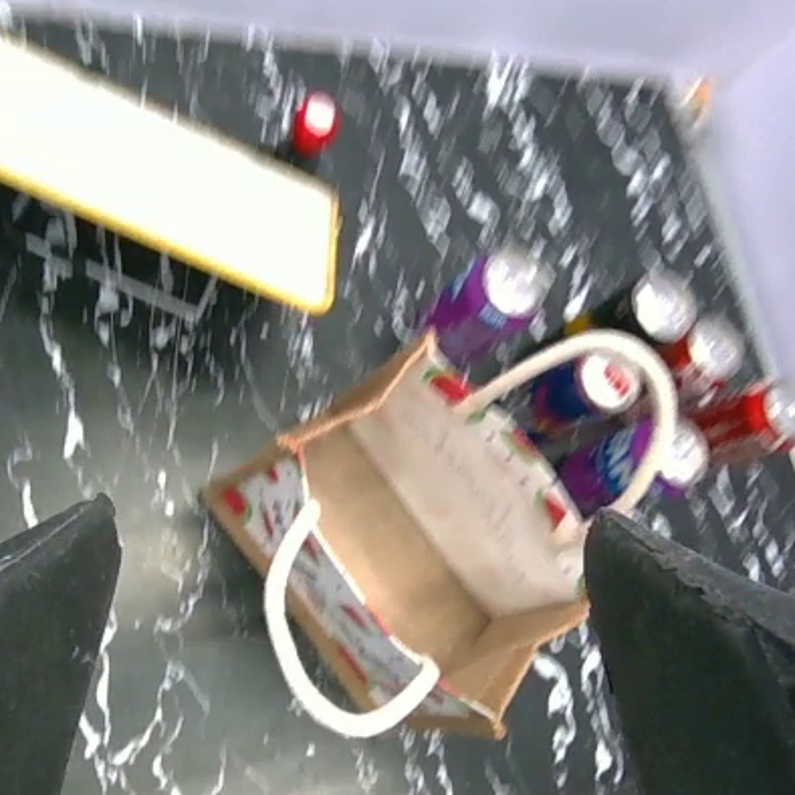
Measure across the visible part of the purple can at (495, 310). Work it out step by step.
Real size ≈ 6.2 cm
Endpoints: (460, 276), (518, 333)
Apparent size = √((518 − 460)² + (333 − 276)²) = 81 px
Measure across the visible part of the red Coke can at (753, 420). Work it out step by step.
Real size ≈ 5.6 cm
Endpoints: (743, 394), (767, 454)
Apparent size = √((767 − 743)² + (454 − 394)²) = 65 px
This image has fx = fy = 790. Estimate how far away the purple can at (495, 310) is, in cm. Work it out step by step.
Distance from the camera = focal length × real size ÷ apparent size = 790 × 6.2 ÷ 81 = 60.5 cm
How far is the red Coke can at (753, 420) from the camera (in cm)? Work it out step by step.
Distance from the camera = focal length × real size ÷ apparent size = 790 × 5.6 ÷ 65 = 68.1 cm
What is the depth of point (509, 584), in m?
0.573
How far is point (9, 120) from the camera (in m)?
0.487
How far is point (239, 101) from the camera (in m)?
0.686
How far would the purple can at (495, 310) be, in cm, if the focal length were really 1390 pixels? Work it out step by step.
Distance from the camera = focal length × real size ÷ apparent size = 1390 × 6.2 ÷ 81 = 106.4 cm
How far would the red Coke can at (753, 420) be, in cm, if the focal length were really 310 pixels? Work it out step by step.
Distance from the camera = focal length × real size ÷ apparent size = 310 × 5.6 ÷ 65 = 26.7 cm
